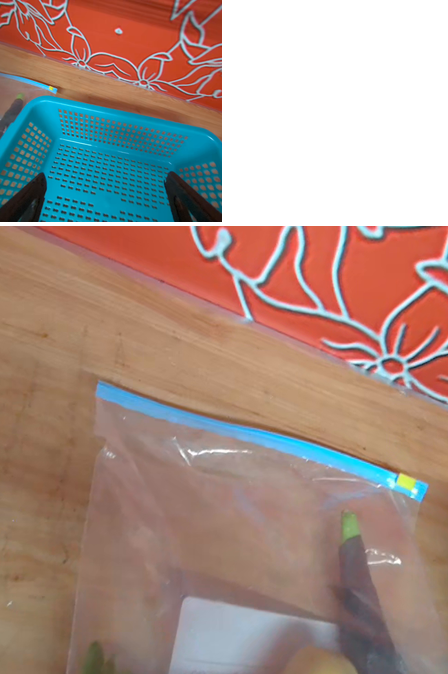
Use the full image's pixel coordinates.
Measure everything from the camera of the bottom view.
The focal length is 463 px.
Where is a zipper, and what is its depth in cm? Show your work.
Location: (250, 434)
Endpoints: (96, 388), (427, 491)
Apparent size = √((427 - 96)² + (491 - 388)²) = 347 px
Physical size ≈ 27.2 cm
Distance from the camera = focal length · physical size / apparent size = 463 · 27.2 / 347 = 36.3 cm
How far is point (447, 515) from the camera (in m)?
0.412
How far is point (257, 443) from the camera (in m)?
0.361
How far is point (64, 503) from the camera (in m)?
0.289
